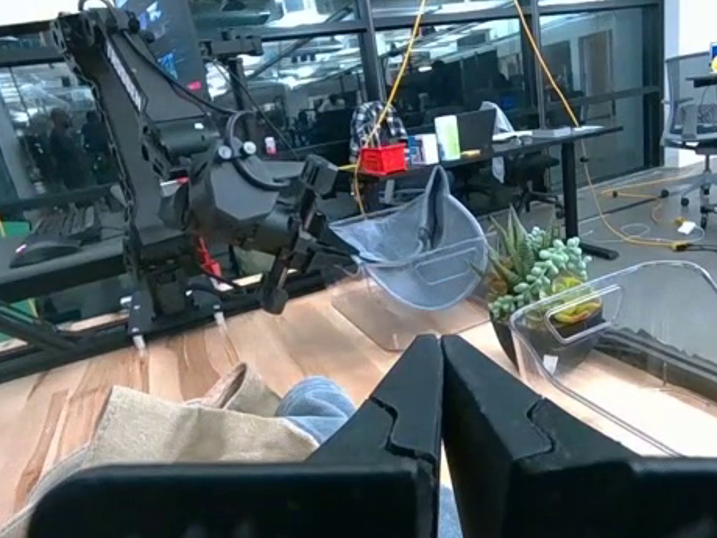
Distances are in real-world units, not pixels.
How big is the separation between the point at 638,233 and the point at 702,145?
742mm

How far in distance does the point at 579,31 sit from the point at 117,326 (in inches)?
187.29

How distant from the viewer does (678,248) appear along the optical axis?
10.022 feet

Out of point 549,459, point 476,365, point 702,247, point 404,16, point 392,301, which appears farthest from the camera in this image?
point 404,16

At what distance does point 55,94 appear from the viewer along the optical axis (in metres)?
3.408

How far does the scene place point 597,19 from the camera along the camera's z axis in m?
4.310

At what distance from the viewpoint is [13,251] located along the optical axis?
119.5 cm

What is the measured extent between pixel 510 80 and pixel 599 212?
134.3 cm

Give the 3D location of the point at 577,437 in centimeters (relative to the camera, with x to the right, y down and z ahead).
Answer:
(2.8, 2.1, 6.2)

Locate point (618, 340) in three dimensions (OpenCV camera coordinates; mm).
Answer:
(238, 66, 444)

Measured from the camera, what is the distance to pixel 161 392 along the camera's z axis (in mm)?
562

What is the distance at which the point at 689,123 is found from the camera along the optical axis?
3369mm

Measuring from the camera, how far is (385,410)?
0.070m

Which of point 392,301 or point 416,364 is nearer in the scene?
point 416,364

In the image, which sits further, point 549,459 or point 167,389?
point 167,389

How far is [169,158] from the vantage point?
1.606 feet

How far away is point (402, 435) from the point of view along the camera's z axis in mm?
63

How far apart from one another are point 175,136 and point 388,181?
2.284 metres

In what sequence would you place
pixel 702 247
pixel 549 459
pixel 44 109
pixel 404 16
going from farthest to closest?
pixel 404 16 > pixel 44 109 > pixel 702 247 > pixel 549 459

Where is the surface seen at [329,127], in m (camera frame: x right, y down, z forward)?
(-0.214, -1.096, 3.933)

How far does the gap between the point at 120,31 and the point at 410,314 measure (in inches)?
17.34

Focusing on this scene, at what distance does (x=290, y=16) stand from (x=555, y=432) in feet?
13.888

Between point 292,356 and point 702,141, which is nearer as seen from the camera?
point 292,356
